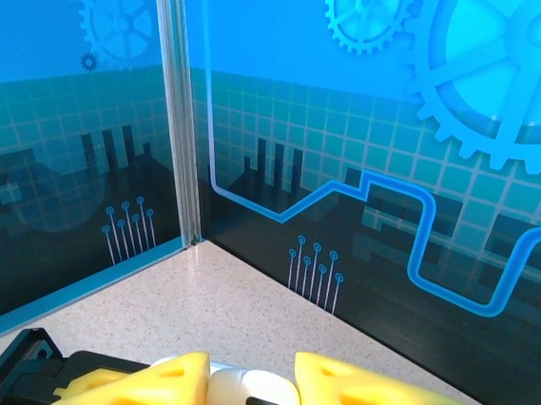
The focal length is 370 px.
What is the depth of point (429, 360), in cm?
59.7
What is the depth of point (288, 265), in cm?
76.8
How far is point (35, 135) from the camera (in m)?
0.651
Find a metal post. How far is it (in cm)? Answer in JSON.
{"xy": [177, 124], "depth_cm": 82.5}
